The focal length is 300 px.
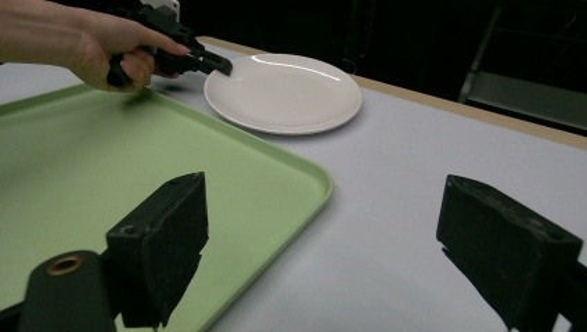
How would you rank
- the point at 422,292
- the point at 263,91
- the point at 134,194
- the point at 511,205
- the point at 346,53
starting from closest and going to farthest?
the point at 511,205 < the point at 422,292 < the point at 134,194 < the point at 263,91 < the point at 346,53

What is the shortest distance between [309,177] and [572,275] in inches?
8.69

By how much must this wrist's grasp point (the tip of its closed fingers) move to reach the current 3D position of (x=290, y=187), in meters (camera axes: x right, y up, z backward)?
(-0.011, -0.013, -0.156)

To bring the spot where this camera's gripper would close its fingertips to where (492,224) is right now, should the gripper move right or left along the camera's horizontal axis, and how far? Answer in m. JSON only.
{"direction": "right", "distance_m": 0.040}

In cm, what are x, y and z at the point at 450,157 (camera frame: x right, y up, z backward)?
(17.0, 0.9, -32.3)

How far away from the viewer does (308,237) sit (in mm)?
234

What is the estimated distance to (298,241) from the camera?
23.1 centimetres

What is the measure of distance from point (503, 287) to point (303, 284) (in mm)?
148

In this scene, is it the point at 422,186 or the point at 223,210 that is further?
the point at 422,186

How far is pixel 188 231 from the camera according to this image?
0.264 ft

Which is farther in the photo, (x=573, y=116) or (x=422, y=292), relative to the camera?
(x=573, y=116)

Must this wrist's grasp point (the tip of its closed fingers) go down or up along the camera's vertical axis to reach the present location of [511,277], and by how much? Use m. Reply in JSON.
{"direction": "down", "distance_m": 0.019}

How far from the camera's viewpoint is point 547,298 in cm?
6.4

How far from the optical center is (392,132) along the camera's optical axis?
359 mm

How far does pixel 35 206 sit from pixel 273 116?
247 millimetres

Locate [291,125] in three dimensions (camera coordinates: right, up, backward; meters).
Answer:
(-0.002, 0.048, -0.358)

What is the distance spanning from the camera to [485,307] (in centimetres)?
19.1

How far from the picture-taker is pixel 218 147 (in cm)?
31.3

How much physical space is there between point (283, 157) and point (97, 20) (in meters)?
0.233

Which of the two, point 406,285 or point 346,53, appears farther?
point 346,53

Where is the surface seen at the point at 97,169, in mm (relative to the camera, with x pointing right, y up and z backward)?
(-183, -4, -281)

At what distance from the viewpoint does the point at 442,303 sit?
0.193m

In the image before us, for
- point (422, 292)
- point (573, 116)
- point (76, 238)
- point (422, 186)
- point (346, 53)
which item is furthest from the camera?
point (346, 53)

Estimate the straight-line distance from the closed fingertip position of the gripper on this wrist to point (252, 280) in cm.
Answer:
11.0

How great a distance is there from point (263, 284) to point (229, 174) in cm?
11.3

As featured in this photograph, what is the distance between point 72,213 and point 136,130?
12.3 cm

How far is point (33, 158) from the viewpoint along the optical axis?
11.44 inches
